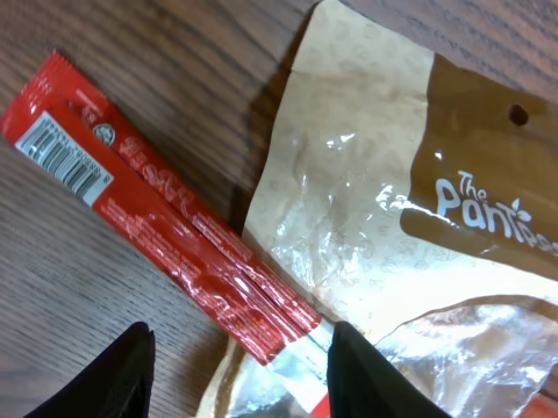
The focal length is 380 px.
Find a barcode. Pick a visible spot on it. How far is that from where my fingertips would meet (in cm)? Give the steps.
Where the fingertips would meet: pixel (233, 343), depth ≈ 9.5 cm
Barcode: pixel (45, 144), depth ≈ 12.3 cm
Forward = object depth - fingertip depth = 12.3 - 9.5 = 2.8 cm
Right of the fingertips ≈ -6.2 cm
Down from the fingertips ≈ -5.5 cm
Distance = √(forward² + right² + down²) = √(2.8² + (-6.2)² + (-5.5)²) = 8.7 cm
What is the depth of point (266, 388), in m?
0.14
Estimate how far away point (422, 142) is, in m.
0.11
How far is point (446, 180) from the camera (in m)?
0.11
